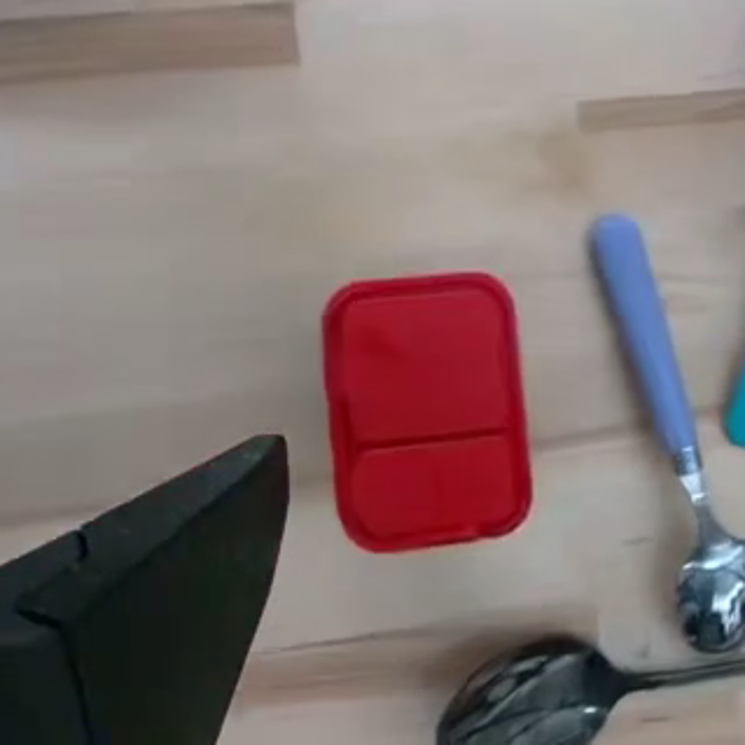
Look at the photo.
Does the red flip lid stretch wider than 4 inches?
nope

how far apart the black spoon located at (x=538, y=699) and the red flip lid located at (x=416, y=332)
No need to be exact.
5 inches

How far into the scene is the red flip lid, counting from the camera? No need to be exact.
7 inches

